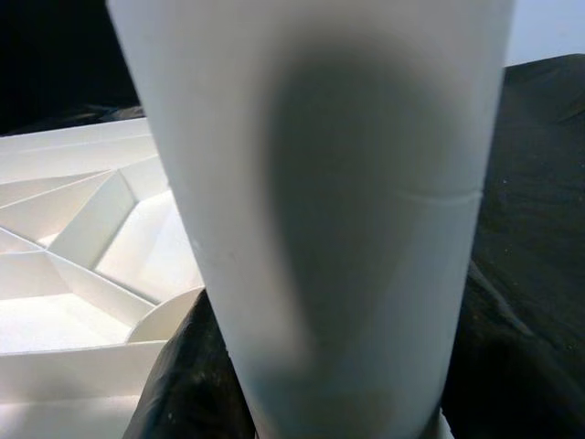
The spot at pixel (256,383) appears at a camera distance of 0.058 m.
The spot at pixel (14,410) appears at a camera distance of 0.157 m.
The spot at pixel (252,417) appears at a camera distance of 0.064 m.
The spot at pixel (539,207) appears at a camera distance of 0.314 m.
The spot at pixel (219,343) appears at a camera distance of 0.061 m.
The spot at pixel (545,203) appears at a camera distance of 0.318 m.
